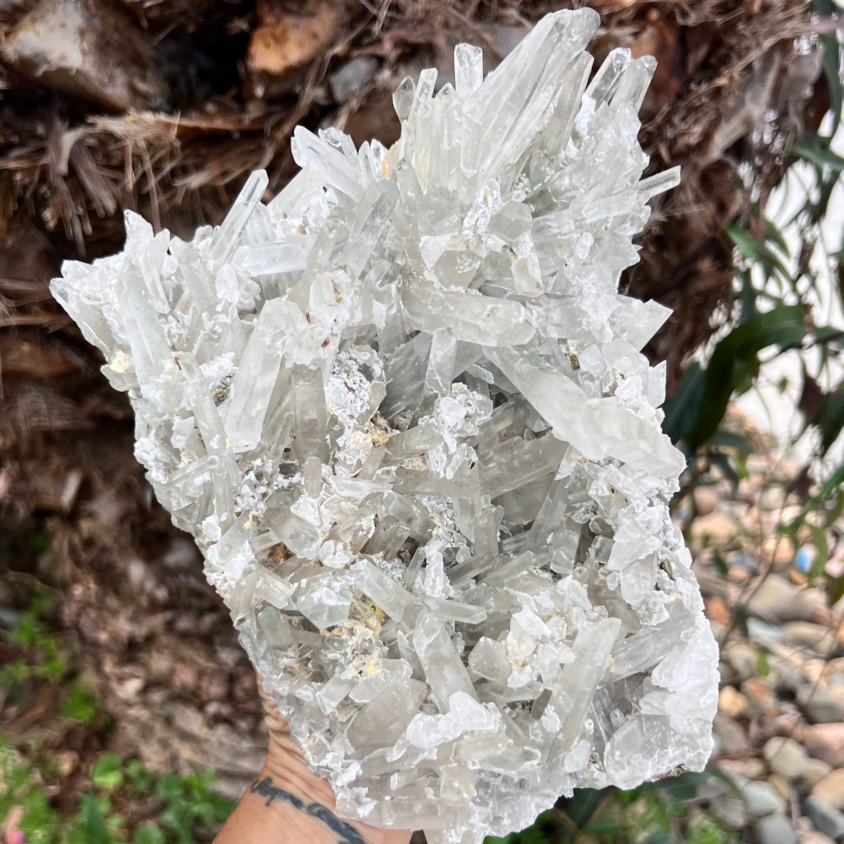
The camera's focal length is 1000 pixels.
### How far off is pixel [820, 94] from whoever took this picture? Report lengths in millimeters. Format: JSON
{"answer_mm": 631}

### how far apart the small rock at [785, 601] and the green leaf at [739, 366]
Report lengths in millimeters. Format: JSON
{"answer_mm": 304}

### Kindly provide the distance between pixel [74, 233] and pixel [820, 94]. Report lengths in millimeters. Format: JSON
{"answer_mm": 462}

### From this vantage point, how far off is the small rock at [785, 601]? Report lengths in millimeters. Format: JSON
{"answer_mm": 823}

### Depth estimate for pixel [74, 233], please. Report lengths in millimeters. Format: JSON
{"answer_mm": 568}

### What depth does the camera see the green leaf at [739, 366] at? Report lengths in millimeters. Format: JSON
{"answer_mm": 604}

